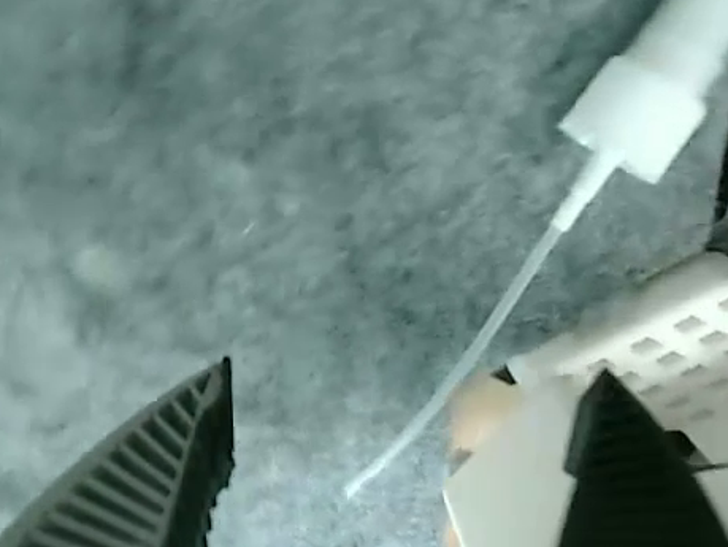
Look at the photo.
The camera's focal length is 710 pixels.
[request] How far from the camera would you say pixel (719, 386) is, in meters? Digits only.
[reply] 0.186
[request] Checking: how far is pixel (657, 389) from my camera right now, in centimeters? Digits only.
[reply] 18.4
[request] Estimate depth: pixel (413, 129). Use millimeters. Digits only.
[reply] 162
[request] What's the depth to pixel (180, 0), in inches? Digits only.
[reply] 5.7
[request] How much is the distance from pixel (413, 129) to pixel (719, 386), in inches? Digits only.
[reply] 4.0
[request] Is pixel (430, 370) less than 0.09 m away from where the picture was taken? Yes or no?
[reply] no
